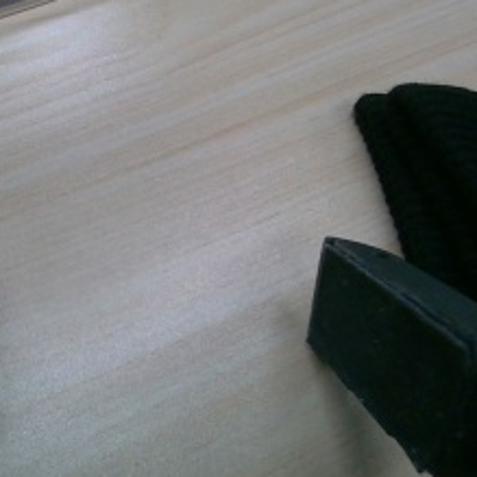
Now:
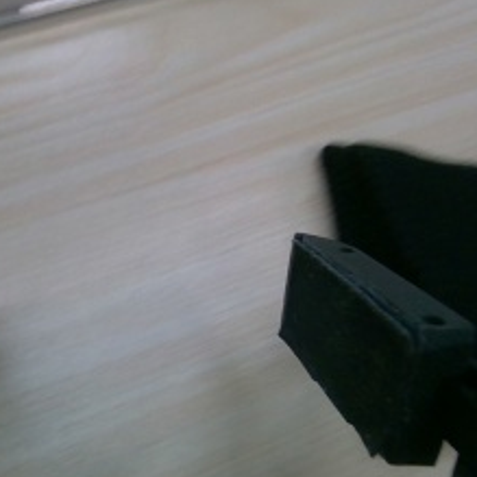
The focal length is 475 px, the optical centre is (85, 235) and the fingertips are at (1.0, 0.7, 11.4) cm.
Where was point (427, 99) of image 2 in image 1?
[468, 40]
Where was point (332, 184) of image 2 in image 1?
[368, 141]
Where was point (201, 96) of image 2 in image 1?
[215, 60]
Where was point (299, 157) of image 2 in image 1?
[334, 113]
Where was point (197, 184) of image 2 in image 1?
[221, 151]
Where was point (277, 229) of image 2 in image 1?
[317, 193]
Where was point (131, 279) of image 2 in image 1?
[157, 260]
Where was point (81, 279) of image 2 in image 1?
[100, 264]
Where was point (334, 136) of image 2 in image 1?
[369, 87]
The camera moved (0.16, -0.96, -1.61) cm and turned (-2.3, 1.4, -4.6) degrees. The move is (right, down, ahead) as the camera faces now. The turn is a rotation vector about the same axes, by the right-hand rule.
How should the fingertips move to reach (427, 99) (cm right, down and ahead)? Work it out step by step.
Match in image 1: (468, 40)
Lens distortion: small
Corrected for the turn = (468, 40) rotated by (2.3, -1.4, 4.6) degrees = (470, 52)
Disparity in y = 52 - 99 = -47 px
Pixels from centre = 52 - 235 = -183 px
Depth = (focal length × move down - pixels from centre × move ahead) / disparity = (475 × (-0.96) - (-183) × (-1.61)) / (-47) = (-456 - 294.63) / (-47) = -750.63 / (-47) = 16.0 cm
Right of the camera ≈ 11.7 cm
Down from the camera ≈ -4.7 cm
Offset = (right, down, depth) - fingertips = (11.7, -4.7, 16.0) - (1.0, 0.7, 11.4) = (10.7, -5.4, 4.6) cm
Between the fingers? no
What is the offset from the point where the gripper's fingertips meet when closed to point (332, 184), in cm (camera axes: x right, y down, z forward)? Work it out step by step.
Match in image 1: (368, 141)
Lens distortion: small
Corrected for the turn = (368, 141) rotated by (2.3, -1.4, 4.6) degrees = (362, 145)
Disparity in y = 145 - 184 = -39 px
Pixels from centre = 145 - 235 = -90 px
Depth = (focal length × move down - pixels from centre × move ahead) / disparity = (475 × (-0.96) - (-90) × (-1.61)) / (-39) = (-456 - 144.9) / (-39) = -600.9 / (-39) = 15.4 cm
Right of the camera = (x - centre x) × depth / focal length = (332 - 85) × 15.4 / 475 = 8.0 cm
Down from the camera = (y - centre y) × depth / focal length = (184 - 235) × 15.4 / 475 = -1.7 cm
Offset = (right, down, depth) - fingertips = (8.0, -1.7, 15.4) - (1.0, 0.7, 11.4) = (7.0, -2.4, 4.0) cm
Between the fingers? no
